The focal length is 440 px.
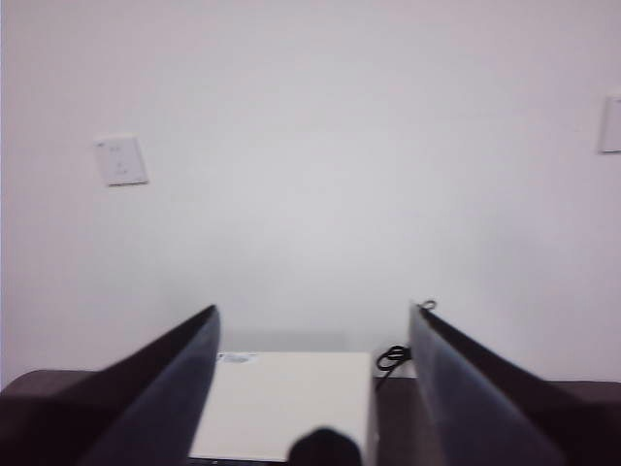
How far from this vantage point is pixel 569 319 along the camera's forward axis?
852mm

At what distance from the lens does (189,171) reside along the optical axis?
33.07 inches

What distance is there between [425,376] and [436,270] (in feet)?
2.499

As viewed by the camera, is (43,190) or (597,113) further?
(43,190)

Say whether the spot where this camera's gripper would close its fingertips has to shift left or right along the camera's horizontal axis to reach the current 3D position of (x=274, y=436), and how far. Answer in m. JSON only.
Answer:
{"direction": "left", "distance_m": 0.060}

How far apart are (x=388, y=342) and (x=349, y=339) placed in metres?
0.082

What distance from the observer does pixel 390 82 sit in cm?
72.5

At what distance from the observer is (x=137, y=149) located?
0.837 meters

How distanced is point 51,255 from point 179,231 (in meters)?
0.307

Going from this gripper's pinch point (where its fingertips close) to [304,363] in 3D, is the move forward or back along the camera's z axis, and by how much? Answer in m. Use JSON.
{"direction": "forward", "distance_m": 0.588}

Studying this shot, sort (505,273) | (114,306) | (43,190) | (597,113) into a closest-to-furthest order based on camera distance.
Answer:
(597,113)
(505,273)
(43,190)
(114,306)

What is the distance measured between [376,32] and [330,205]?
0.305 metres

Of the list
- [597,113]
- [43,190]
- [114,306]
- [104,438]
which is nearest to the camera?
[104,438]

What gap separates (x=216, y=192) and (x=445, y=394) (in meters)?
0.787

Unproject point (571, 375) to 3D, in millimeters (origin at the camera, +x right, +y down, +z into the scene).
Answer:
(516, 294, 897)

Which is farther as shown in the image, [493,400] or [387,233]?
[387,233]

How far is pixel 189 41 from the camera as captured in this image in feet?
2.446

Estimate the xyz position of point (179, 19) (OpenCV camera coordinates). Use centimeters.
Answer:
(-23.1, -35.3, 73.4)

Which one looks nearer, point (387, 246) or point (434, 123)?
point (434, 123)

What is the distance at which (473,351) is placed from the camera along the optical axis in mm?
100

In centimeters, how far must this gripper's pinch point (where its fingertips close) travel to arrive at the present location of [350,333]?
82.7

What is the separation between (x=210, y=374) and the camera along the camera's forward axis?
4.59 inches

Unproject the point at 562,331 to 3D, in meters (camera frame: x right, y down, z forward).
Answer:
(0.479, 0.197, 0.864)

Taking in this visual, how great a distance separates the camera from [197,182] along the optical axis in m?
0.846

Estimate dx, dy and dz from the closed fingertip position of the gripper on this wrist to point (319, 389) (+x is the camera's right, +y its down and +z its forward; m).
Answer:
(0.002, 0.215, 0.530)

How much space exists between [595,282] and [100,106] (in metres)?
0.973

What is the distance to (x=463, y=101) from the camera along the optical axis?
2.362 ft
